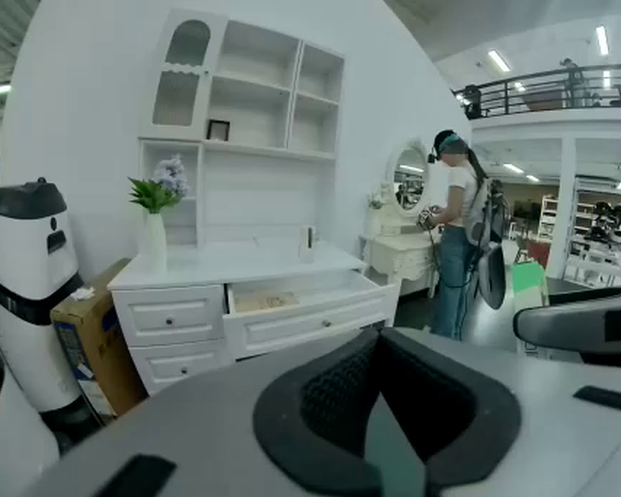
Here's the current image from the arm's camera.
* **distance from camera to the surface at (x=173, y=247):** 3.6 feet.
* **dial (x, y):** Not found.
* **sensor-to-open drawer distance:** 2.9 feet.
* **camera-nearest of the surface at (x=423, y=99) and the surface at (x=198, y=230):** The surface at (x=198, y=230).
